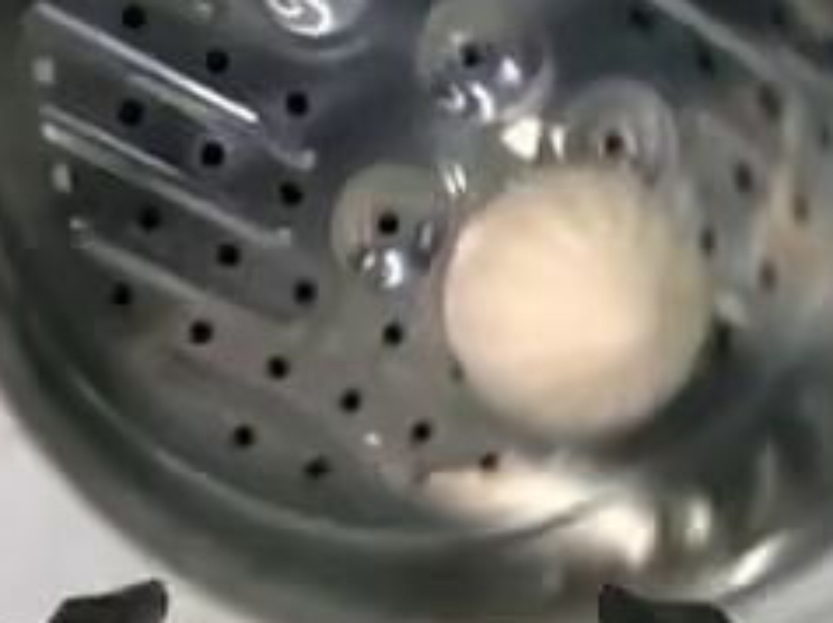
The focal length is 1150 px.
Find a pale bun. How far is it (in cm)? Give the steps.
Pixel: (579, 295)
Edges: (500, 192), (647, 414)
Size in the image = √((647 - 500)² + (414 - 192)²) = 266 px
True size ≈ 7.4 cm
Depth = focal length × true size / size in the image = 1150 × 7.4 / 266 = 32.0 cm
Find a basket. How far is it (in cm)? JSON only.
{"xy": [218, 75], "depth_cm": 31.2}
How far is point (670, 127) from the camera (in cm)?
34.3
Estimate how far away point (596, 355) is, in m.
0.306
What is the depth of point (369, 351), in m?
0.338
